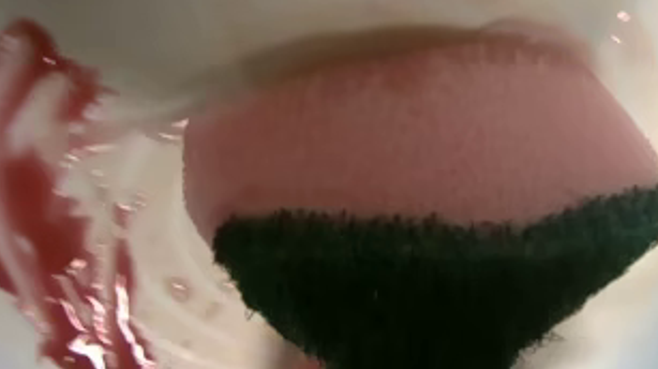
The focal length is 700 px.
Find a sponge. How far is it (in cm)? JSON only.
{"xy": [427, 196], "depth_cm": 6.7}
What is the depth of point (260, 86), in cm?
8.5
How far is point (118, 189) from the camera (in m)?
0.094
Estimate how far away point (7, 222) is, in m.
0.094
